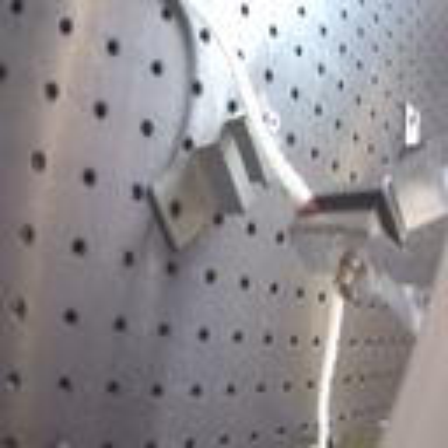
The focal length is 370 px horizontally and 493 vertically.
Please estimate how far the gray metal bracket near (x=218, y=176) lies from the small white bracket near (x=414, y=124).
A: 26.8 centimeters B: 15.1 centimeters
A
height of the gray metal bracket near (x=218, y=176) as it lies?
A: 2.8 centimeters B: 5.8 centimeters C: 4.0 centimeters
A
